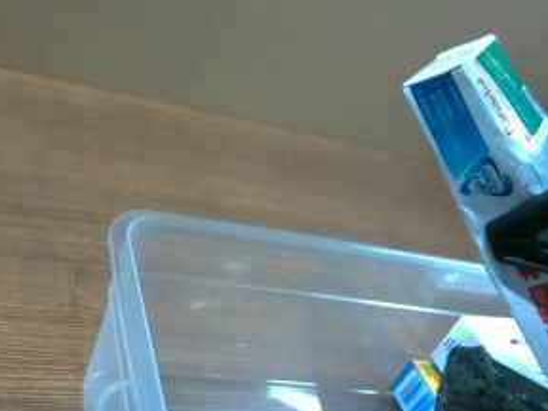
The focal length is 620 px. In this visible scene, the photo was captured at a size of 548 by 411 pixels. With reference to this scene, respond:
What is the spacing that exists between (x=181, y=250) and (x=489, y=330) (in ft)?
0.59

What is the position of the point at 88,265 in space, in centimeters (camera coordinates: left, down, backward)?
(11.6, 3.8, -37.7)

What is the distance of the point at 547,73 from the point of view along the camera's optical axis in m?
0.74

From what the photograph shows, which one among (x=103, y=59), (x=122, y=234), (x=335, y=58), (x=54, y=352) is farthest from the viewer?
(x=335, y=58)

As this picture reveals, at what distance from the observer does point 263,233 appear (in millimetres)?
305

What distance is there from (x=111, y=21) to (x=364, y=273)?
35.5 cm

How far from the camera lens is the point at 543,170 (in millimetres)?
233

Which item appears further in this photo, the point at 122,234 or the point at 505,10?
the point at 505,10

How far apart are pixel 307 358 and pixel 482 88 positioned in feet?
0.65

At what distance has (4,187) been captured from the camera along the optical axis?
1.331ft

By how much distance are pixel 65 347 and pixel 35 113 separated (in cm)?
26.0

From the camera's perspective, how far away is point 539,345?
24.9cm

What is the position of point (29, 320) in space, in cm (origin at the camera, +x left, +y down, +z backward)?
(13.1, 6.3, -32.0)

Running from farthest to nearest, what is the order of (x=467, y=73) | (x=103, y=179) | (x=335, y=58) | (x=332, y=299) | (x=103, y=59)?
(x=335, y=58), (x=103, y=59), (x=103, y=179), (x=332, y=299), (x=467, y=73)

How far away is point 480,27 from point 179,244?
0.51 meters

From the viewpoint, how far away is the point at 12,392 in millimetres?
281

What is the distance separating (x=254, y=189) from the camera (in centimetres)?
54.9

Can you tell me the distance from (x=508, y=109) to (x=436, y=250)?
370 mm

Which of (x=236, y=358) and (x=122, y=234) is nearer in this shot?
(x=122, y=234)

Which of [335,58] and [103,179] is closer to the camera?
[103,179]

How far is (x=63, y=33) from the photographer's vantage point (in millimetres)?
543

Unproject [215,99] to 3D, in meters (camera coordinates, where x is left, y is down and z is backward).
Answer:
(0.061, -0.110, -0.638)

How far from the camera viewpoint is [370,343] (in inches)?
14.61
